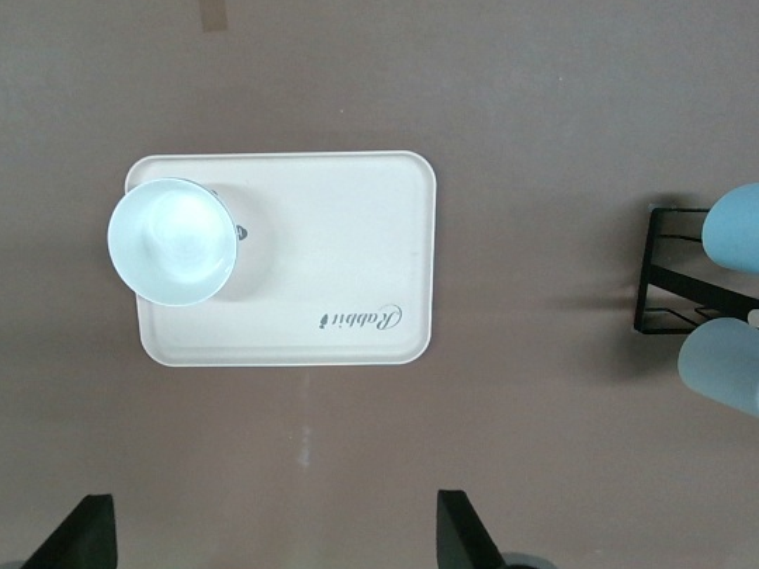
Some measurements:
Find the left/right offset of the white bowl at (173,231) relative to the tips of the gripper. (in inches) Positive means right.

-5.1

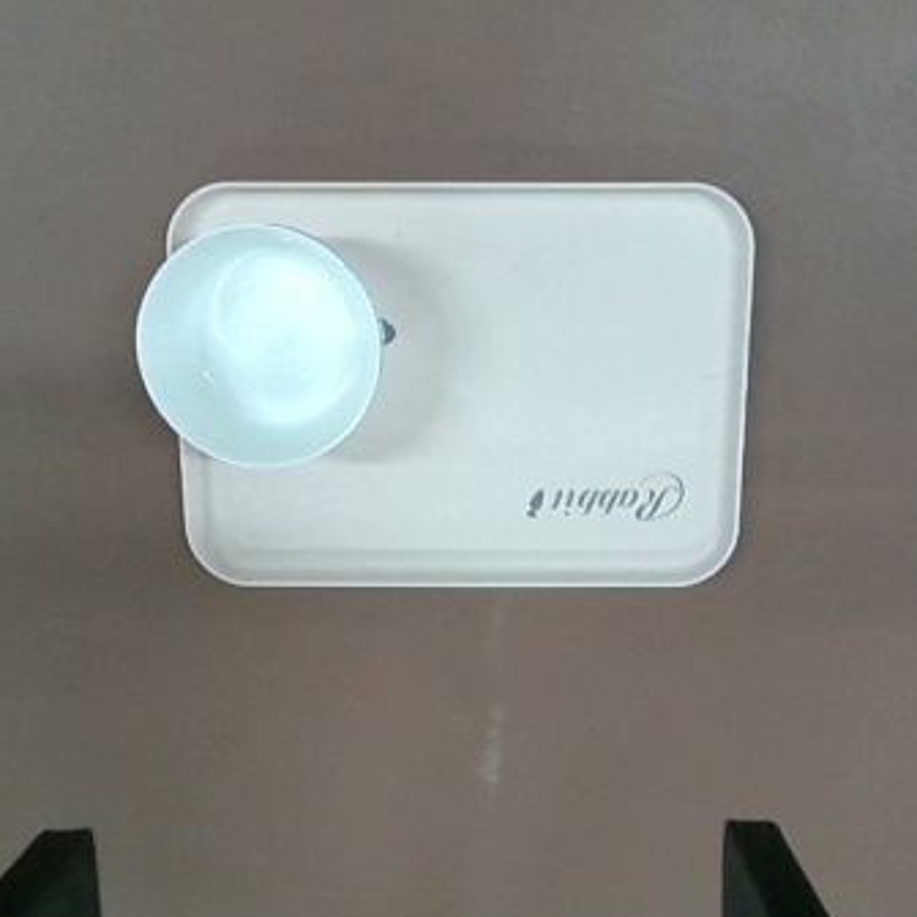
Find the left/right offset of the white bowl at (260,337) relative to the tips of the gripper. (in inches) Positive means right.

-4.2

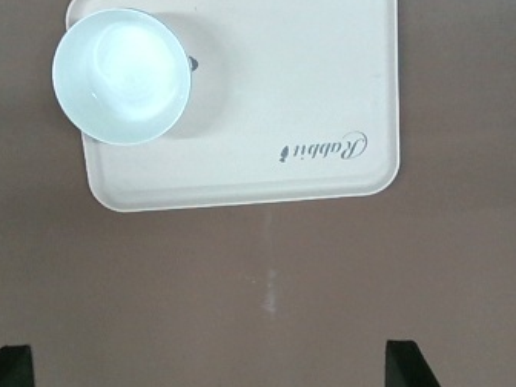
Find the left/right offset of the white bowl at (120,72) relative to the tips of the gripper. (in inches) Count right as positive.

-4.4

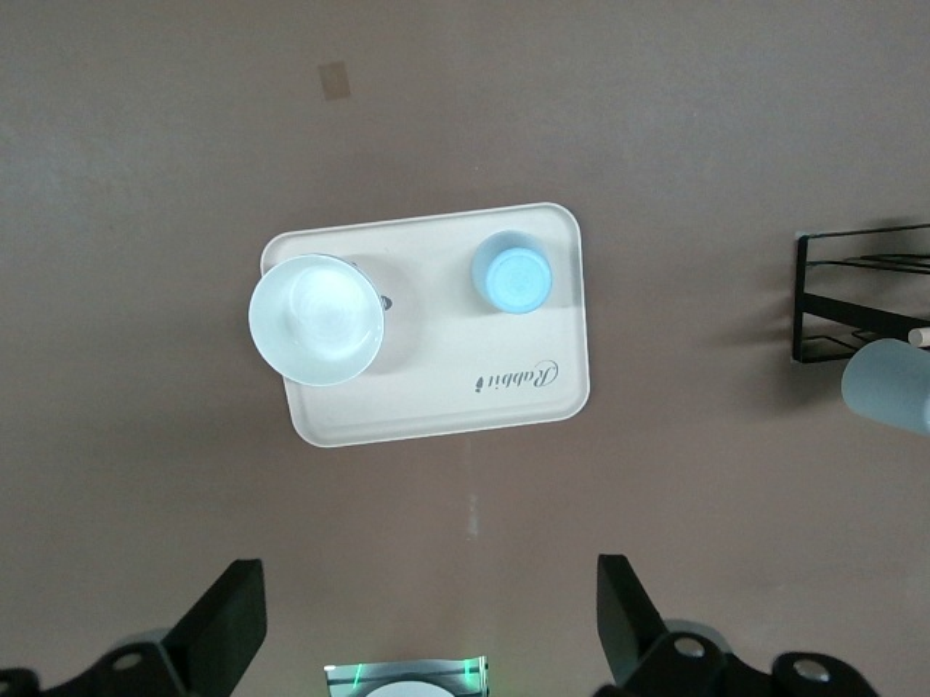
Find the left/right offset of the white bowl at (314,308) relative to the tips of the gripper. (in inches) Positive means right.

-5.4

